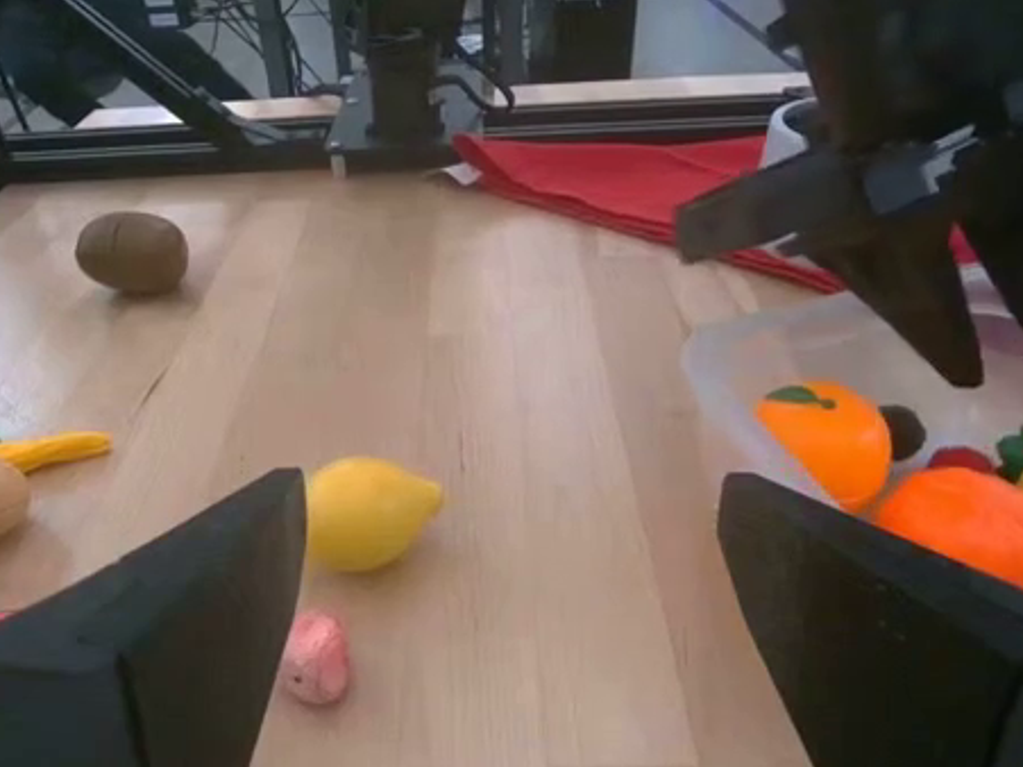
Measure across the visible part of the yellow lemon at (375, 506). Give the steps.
Real size ≈ 4.1 cm
Edges: (375, 459), (375, 568)
Size in the image = 568 − 459 = 109 px
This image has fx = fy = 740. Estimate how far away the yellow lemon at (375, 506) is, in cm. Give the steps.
Depth = focal length × real size ÷ size in the image = 740 × 4.1 ÷ 109 = 27.8 cm
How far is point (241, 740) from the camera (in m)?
0.09
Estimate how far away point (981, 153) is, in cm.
23.9
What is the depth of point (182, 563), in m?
0.07
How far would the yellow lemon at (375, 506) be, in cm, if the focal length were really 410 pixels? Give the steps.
Depth = focal length × real size ÷ size in the image = 410 × 4.1 ÷ 109 = 15.4 cm
